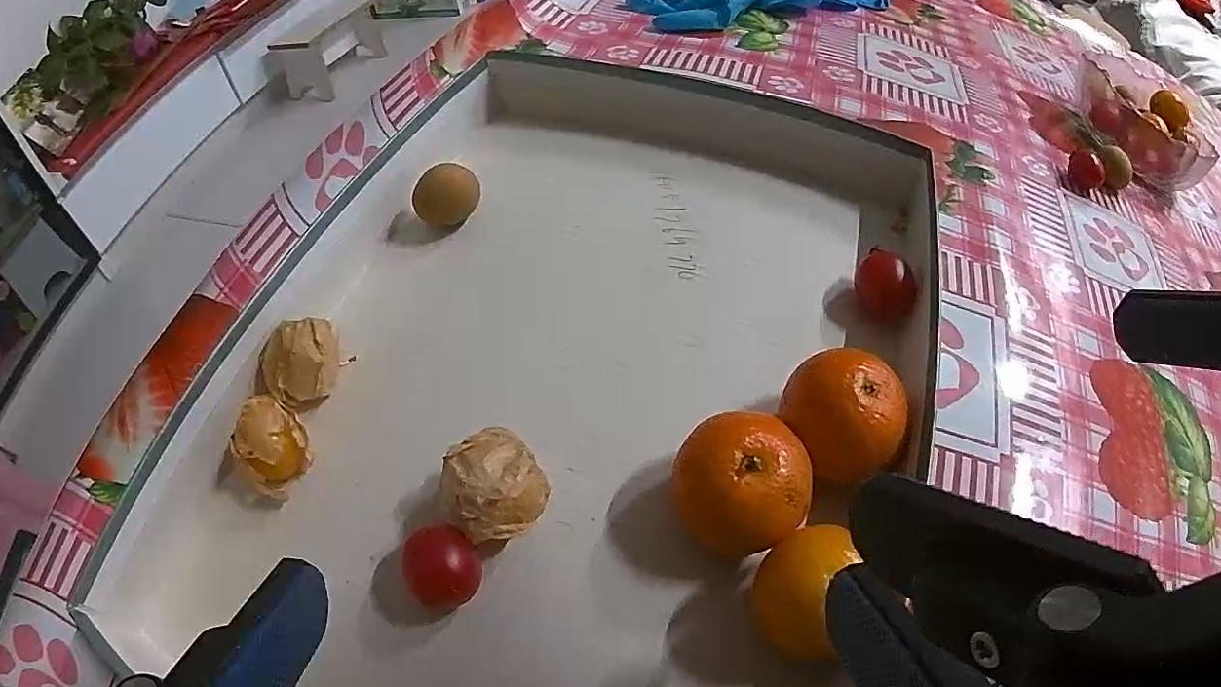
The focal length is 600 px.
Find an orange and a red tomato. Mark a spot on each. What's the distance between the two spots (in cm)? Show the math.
Orange: pixel (743, 475), depth ≈ 14.1 cm
Red tomato: pixel (439, 562), depth ≈ 14.7 cm
Difference in the image plane ≈ 7.9 cm
Depth difference = 14.7 − 14.1 = 0.6 cm
Total distance = √(difference in the image plane² + depth difference²) = √(7.9² + 0.6²) = 7.9 cm
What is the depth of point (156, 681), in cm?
6.2
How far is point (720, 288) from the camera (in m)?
0.210
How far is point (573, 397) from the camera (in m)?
0.191
